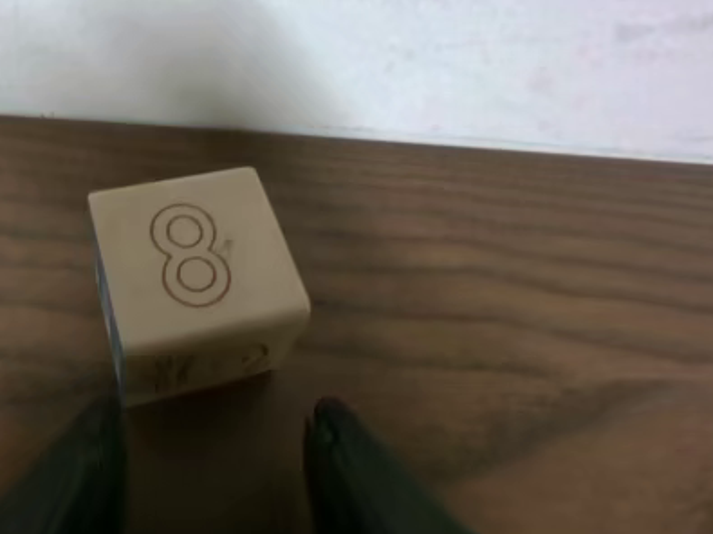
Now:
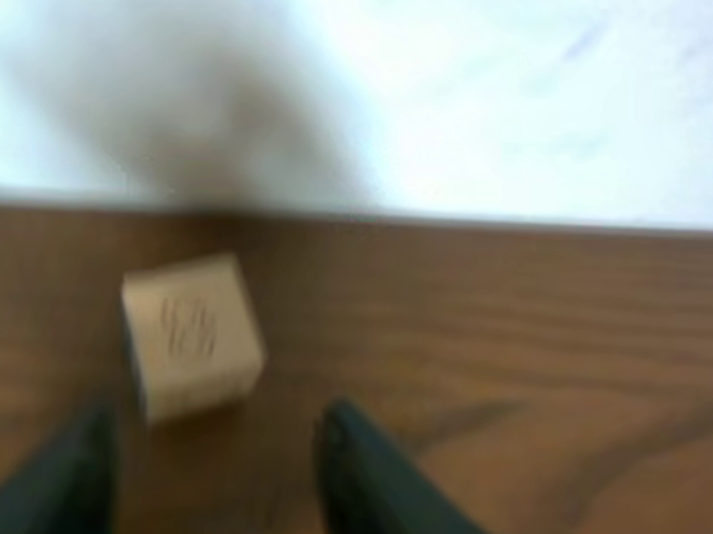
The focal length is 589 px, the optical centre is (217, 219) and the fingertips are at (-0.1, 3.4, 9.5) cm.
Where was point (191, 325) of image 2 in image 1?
[197, 251]
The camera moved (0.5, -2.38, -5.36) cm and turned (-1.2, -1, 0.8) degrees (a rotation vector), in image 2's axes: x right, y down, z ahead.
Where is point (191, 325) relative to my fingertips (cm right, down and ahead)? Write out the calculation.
In image 1: (197, 251)
Lens distortion: small
Corrected for the turn = (197, 251) rotated by (1.2, 1, -0.8) degrees = (208, 239)
Parallax in y = 239 − 325 = -86 px
Pixels from centre = 239 − 219 = 20 px
Depth = (focal length × move down − pixels from centre × move ahead) / parallax = (589 × (-2.38) − 20 × (-5.36)) / (-86) = (-1401.82 − (-107.2)) / (-86) = -1294.62 / (-86) = 15.1 cm
Right of the camera = (x − centre x) × depth / focal length = (191 − 217) × 15.1 / 589 = -0.7 cm
Down from the camera = (y − centre y) × depth / focal length = (325 − 219) × 15.1 / 589 = 2.7 cm
From the fingertips = (right, down, depth) − fingertips = (-0.7, 2.7, 15.1) − (-0.1, 3.4, 9.5) = (-0.6, -0.7, 5.6) cm
Between the fingers? no
